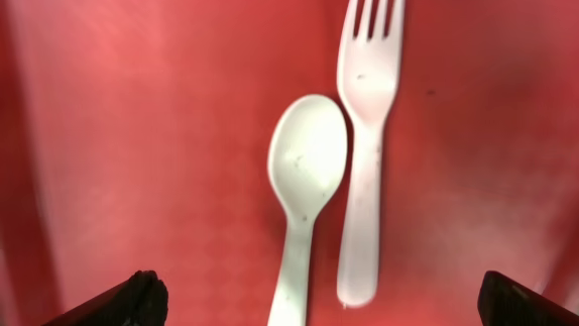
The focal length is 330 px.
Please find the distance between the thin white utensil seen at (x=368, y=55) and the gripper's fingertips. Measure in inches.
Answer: 3.6in
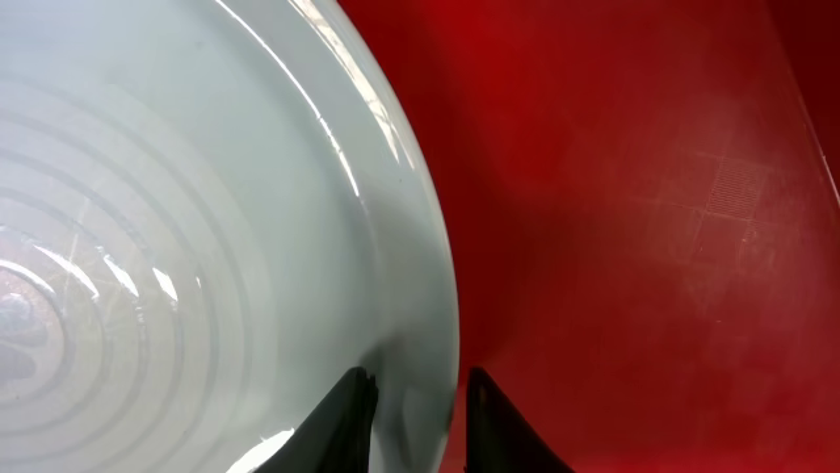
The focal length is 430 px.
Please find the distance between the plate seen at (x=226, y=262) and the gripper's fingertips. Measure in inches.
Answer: 1.9in
